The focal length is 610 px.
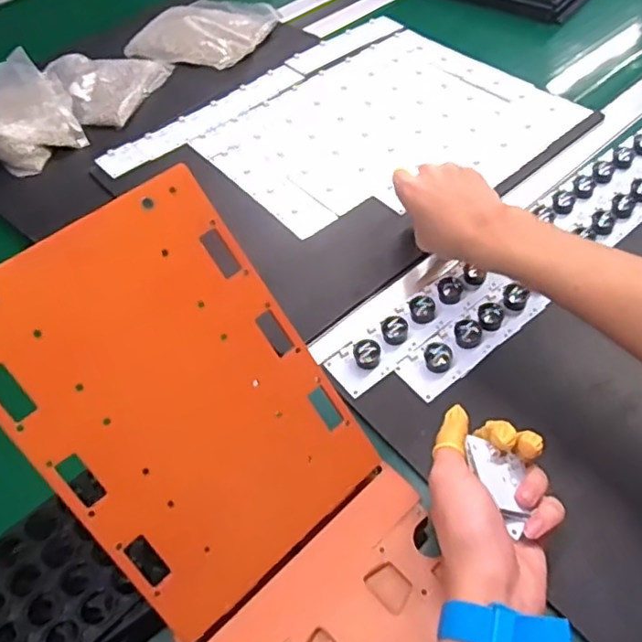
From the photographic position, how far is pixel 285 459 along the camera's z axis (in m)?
0.392

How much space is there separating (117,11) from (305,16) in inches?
22.63

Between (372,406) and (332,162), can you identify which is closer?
(372,406)

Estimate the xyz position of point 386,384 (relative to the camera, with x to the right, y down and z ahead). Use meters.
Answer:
(0.054, 0.052, 0.504)

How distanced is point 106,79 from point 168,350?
0.579 metres

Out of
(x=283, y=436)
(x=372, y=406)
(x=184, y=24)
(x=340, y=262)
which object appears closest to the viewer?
(x=283, y=436)

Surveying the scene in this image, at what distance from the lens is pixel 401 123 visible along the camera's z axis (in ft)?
2.360

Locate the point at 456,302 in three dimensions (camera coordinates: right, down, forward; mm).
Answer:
(122, -17, 543)

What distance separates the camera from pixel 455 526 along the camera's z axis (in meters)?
0.340

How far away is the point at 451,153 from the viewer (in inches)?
26.69

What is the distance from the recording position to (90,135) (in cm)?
75.8

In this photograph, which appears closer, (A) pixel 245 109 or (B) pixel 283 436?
(B) pixel 283 436

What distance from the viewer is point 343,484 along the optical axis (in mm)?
407

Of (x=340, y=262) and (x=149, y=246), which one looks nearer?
(x=149, y=246)

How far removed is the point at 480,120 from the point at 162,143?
1.240 ft

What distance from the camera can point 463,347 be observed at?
1.677 ft

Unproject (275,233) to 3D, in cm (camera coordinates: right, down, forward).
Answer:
(-4.5, -8.8, 61.9)

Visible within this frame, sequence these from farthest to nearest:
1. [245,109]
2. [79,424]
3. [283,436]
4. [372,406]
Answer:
[245,109] > [372,406] > [283,436] > [79,424]

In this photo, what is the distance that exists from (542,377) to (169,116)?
548 mm

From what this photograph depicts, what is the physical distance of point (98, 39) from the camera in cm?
128.0

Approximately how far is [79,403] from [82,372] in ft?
0.055

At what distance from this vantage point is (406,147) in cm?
69.3

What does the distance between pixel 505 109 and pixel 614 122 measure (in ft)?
0.414
